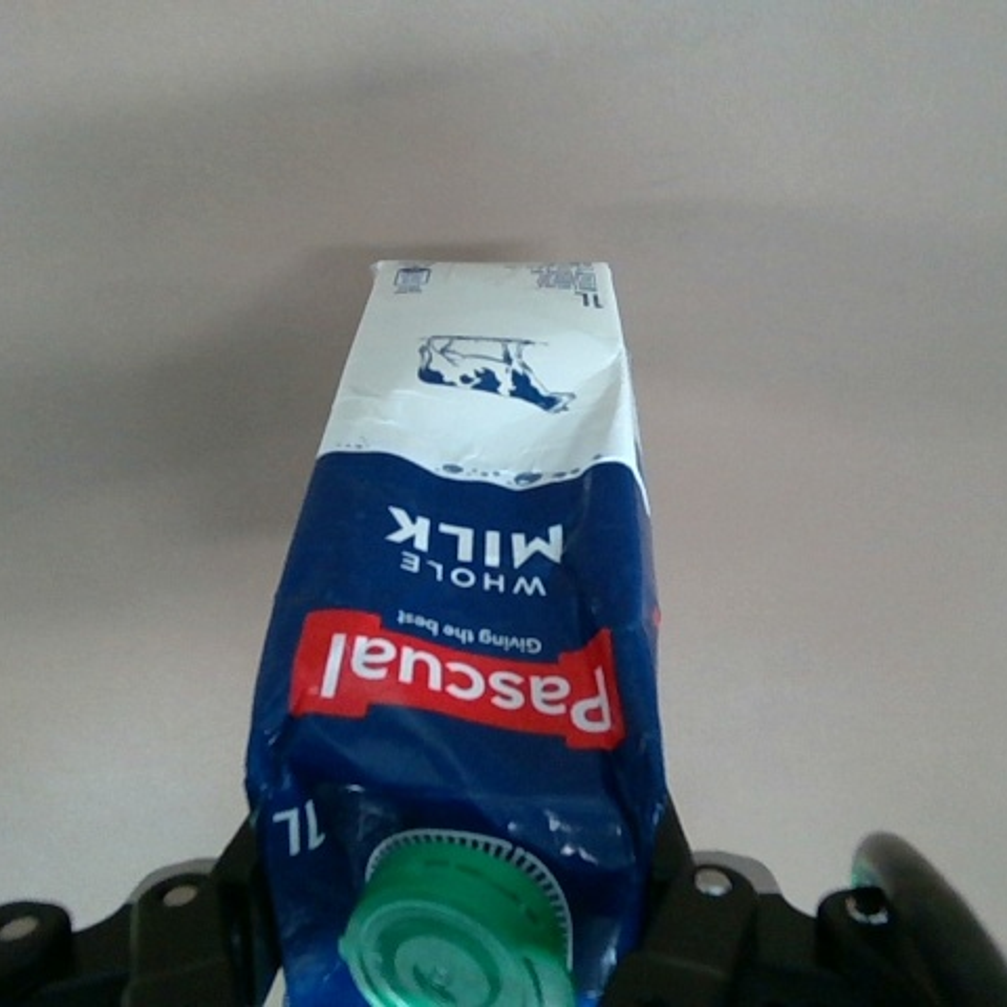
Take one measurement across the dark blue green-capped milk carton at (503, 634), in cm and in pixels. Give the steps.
Physical size ≈ 6.6 cm
Opposite edges: (269, 634), (655, 634)
Size in the image = 655 − 269 = 386 px
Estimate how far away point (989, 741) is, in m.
0.53
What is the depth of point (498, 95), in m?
0.32
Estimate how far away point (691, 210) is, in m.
0.34
